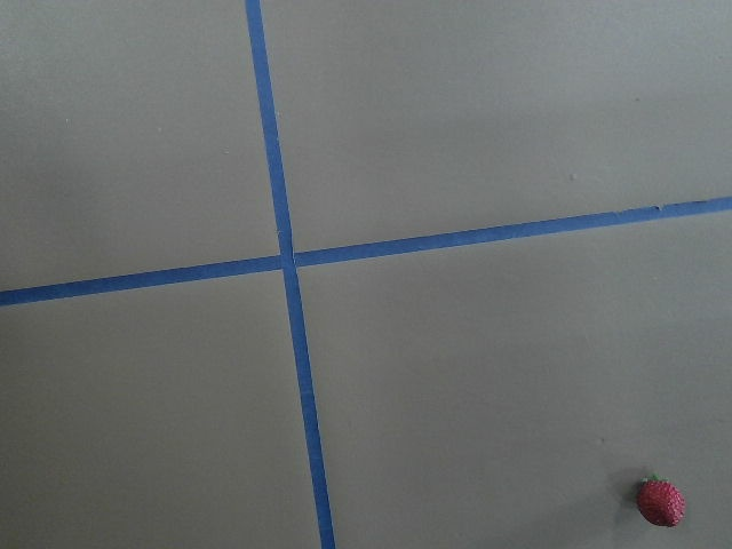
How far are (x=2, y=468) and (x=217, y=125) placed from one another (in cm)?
28.2

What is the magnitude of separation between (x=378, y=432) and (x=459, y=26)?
0.951 ft

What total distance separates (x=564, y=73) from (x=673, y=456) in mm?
288

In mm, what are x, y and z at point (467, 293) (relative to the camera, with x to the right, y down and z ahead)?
(71, 11, 376)

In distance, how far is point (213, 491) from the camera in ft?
1.229

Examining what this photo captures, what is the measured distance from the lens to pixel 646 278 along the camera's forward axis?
381 millimetres

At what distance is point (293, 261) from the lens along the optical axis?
0.370 m

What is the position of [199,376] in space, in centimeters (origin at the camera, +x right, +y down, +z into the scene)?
(-11.6, 6.9, 37.1)

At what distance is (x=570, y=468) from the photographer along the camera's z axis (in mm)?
385

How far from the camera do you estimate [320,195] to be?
369 millimetres

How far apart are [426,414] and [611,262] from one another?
0.561 ft

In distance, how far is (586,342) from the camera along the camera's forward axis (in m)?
0.382

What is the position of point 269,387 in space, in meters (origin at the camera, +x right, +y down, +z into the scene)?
(-0.068, 0.077, 0.373)

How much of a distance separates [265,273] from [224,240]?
36 mm

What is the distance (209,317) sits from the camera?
370 millimetres

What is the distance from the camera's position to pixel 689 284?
383mm

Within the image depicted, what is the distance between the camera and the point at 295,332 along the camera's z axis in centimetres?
37.3

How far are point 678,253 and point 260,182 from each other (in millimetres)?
302
